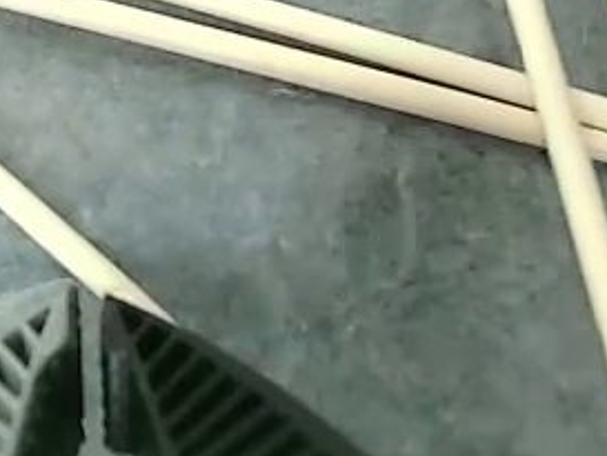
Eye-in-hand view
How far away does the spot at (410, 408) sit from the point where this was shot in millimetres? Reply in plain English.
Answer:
Approximately 164 millimeters.
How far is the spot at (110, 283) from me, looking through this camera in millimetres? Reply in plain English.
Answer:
158 millimeters.
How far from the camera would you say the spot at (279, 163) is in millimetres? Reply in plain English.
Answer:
About 173 millimeters from the camera.
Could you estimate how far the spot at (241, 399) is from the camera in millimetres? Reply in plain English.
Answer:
Roughly 108 millimeters from the viewpoint.
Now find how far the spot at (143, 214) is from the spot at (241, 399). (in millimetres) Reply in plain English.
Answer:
About 66 millimeters, straight-line.
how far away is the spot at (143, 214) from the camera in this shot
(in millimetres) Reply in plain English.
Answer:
The depth is 167 millimeters.
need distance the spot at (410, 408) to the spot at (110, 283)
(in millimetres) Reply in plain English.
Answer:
That's roughly 51 millimeters.
